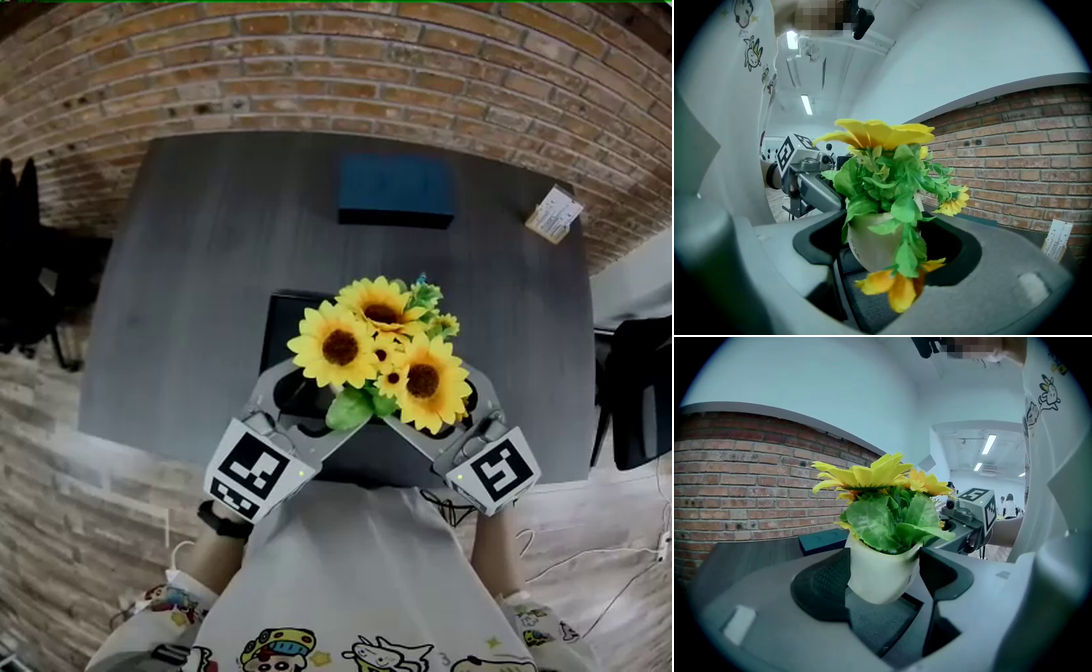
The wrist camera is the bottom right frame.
Question: How far is pixel (943, 474) from the white pot located at (880, 568)? In inches, please. Just the number.
Answer: 148.5

Question: What's the camera depth reading for pixel (932, 433)? In inches, please. Just the number.
Answer: 43.0

Question: Looking from the camera, how much further away is pixel (943, 474) than pixel (951, 503)? In inches, please. Just the number.
Answer: 113.3

Question: Checking: how far is pixel (843, 546) from pixel (910, 513)? In inches, please. Just the number.
Answer: 19.0

Question: Okay, pixel (910, 513) versus pixel (837, 442): which one's closer to the camera?
Answer: pixel (910, 513)

Question: How far is pixel (932, 433) located from pixel (951, 503)? In inches, please. Just the number.
Answer: 55.2

Question: Not the pixel distance, the real one: how far is pixel (910, 485) from pixel (837, 442)? In inches, please. Just the number.
Answer: 28.3

